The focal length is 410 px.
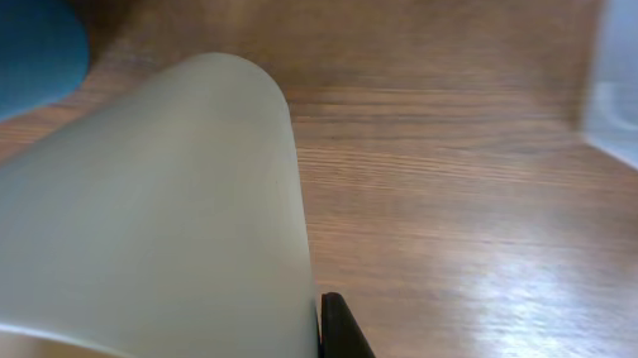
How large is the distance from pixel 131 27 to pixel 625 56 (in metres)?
0.28

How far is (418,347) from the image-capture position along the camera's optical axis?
299 mm

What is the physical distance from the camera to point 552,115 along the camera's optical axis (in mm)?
244

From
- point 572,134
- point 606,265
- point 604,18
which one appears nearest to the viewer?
point 604,18

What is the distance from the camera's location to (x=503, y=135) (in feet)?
0.81

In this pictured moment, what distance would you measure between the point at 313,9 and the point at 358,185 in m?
0.11

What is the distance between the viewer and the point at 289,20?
0.758 ft

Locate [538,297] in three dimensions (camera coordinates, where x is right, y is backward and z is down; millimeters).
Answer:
(152, -284, 82)

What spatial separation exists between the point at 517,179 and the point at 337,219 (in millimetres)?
116

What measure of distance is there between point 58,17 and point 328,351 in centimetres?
23.1

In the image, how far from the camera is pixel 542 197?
26.1 cm

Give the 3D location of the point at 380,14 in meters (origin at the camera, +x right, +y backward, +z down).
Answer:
(0.034, -0.229, -0.093)

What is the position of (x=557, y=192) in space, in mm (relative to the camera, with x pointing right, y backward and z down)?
(151, -259, 9)

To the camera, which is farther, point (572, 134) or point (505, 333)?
point (505, 333)

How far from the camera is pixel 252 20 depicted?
9.11 inches

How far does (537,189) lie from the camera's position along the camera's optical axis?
259mm

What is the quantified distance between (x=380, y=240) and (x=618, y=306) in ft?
0.57

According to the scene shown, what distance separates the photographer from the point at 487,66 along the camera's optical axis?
9.29 inches

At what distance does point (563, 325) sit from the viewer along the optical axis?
0.953ft

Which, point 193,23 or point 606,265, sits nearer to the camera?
point 193,23

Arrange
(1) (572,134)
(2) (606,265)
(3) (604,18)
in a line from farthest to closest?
(2) (606,265), (1) (572,134), (3) (604,18)

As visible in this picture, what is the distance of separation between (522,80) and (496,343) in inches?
7.32
